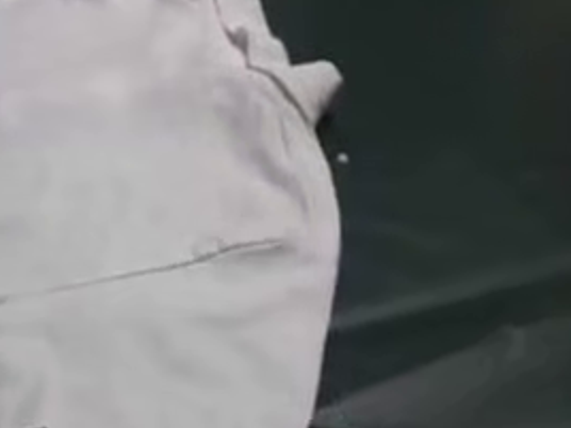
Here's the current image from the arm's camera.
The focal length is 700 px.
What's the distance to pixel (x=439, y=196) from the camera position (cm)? 35.1cm
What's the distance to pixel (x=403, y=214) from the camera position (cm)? 34.2cm
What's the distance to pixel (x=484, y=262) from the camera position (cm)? 31.6cm
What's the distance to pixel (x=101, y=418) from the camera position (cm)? 25.1cm
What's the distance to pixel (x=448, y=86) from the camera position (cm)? 42.6cm
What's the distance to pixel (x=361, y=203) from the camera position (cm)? 34.8cm
